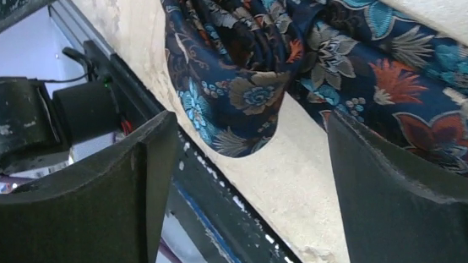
- Please estimate how far the fabric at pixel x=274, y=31 lies ahead of the gripper tips along its pointing axis. Tell me briefly.
- 41 mm in the pointing direction.
- how far sideways is the fabric from the tool tip
Tell me briefly.
- About 10 mm to the right.
